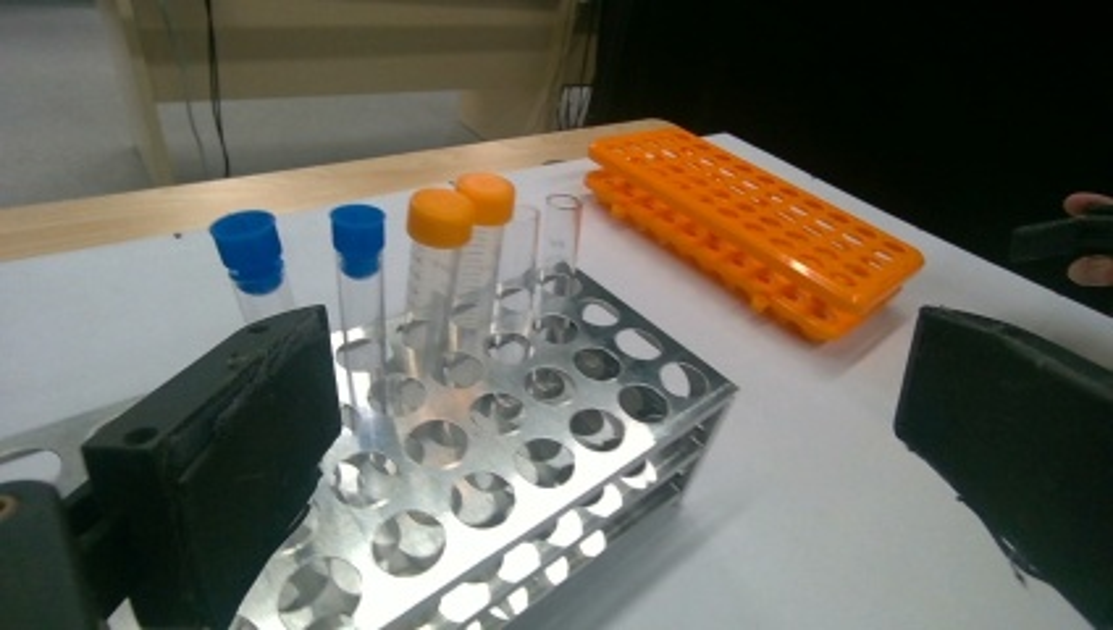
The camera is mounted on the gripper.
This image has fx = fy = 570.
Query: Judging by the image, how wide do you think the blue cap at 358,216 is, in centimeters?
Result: approx. 1.4 cm
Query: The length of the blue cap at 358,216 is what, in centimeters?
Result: approx. 2.2 cm
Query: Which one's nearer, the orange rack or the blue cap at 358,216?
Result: the blue cap
